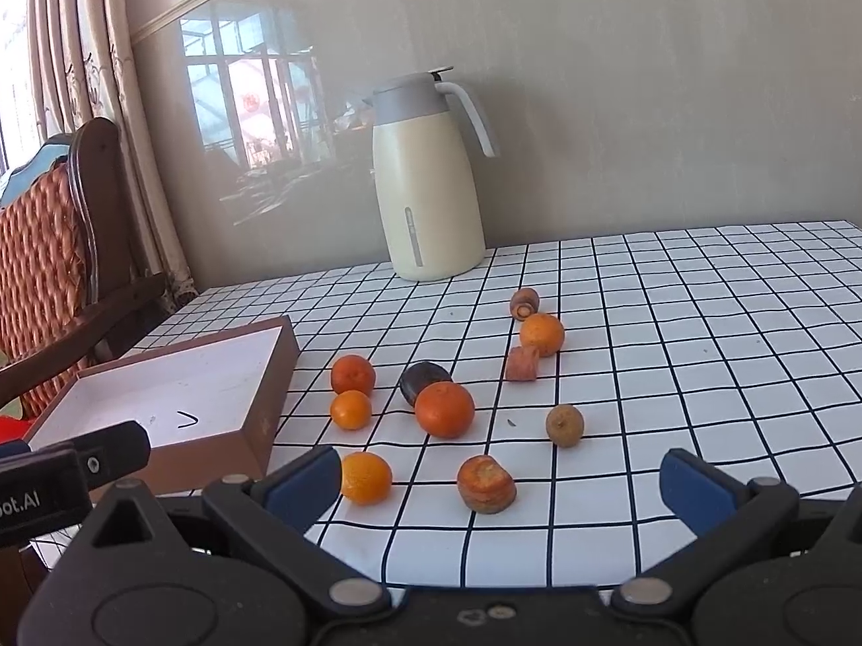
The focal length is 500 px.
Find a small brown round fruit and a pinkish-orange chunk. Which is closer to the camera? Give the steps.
Small brown round fruit: pixel (565, 426), depth ≈ 31.9 cm
Pinkish-orange chunk: pixel (522, 364), depth ≈ 39.6 cm
Depths: 31.9 < 39.6
Closer to the camera: small brown round fruit
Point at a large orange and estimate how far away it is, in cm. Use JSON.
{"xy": [444, 409], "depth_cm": 33.9}
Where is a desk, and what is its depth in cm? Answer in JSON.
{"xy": [744, 335], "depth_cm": 41.0}
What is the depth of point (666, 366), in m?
0.392
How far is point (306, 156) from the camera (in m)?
0.730
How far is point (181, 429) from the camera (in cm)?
40.4
